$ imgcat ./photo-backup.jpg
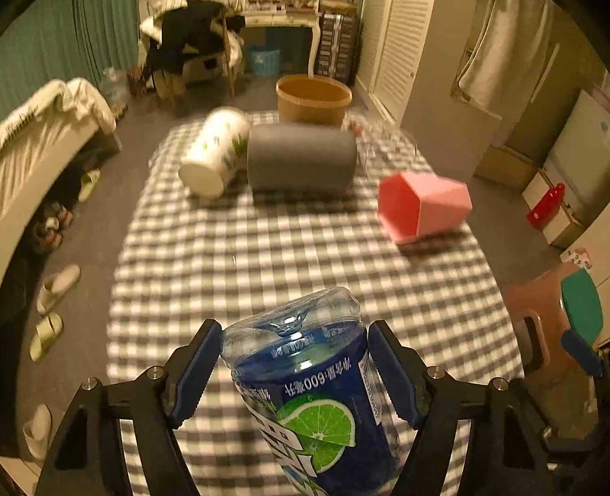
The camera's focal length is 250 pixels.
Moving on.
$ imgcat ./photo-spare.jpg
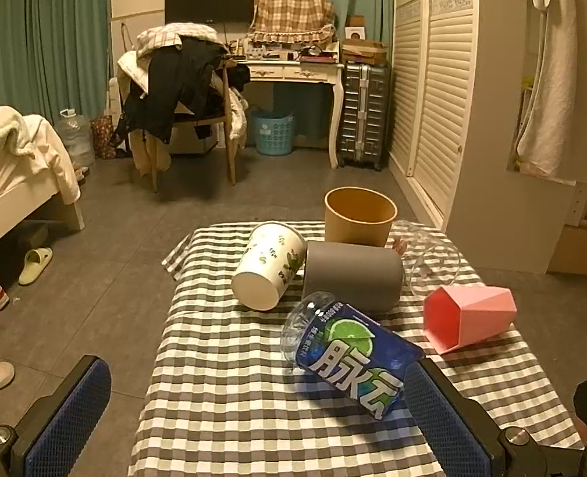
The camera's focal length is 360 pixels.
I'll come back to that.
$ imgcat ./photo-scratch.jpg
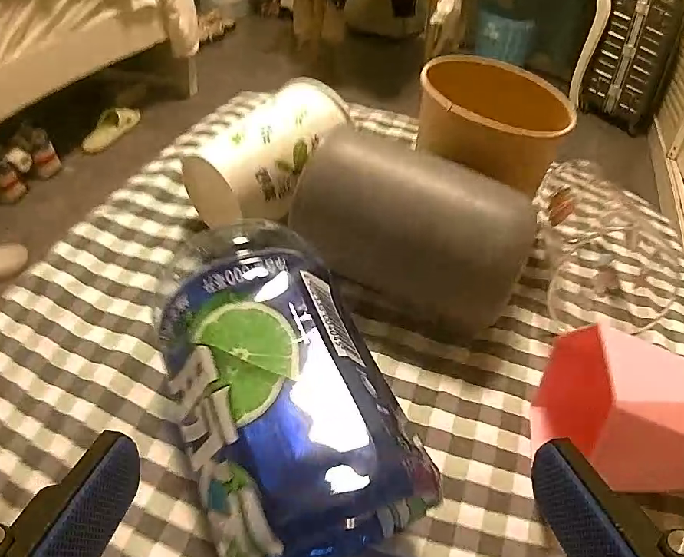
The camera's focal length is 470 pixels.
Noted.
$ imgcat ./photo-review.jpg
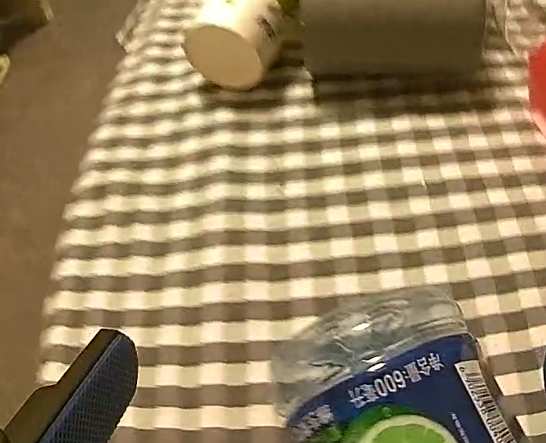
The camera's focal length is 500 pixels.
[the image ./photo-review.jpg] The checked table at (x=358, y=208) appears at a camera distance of 24.1 cm.
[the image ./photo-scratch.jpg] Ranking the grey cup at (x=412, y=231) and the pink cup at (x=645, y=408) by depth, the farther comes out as the grey cup.
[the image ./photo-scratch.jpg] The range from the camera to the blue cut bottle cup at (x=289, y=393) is 12.1 cm.
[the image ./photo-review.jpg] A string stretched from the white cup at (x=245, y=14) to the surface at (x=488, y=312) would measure 20.2 cm.
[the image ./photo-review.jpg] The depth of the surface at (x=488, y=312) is 19.9 cm.
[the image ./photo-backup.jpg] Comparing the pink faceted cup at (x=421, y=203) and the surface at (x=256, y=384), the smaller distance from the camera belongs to the surface at (x=256, y=384).
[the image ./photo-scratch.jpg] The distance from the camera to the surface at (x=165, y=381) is 19.0 cm.
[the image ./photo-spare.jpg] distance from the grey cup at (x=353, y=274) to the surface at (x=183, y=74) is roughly 142.1 cm
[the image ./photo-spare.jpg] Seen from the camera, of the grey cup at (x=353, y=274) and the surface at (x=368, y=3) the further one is the surface at (x=368, y=3).
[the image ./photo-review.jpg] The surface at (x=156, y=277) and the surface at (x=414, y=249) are 12.3 cm apart.
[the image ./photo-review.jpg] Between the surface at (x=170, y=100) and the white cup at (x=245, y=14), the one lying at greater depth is the surface at (x=170, y=100).
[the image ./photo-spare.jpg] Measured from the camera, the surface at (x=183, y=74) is 141.9 cm away.
